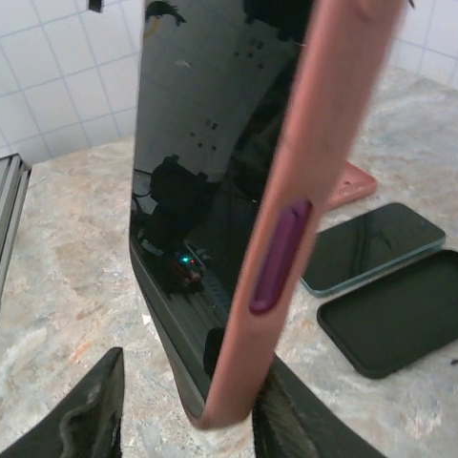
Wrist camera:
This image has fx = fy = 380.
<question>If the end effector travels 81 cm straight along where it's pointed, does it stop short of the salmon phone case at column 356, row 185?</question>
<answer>No.</answer>
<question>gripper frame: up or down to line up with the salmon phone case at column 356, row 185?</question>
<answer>down</answer>
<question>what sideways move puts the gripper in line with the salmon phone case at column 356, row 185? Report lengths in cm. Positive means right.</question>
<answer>20.0</answer>
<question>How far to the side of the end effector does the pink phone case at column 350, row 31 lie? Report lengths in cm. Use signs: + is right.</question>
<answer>1.6</answer>
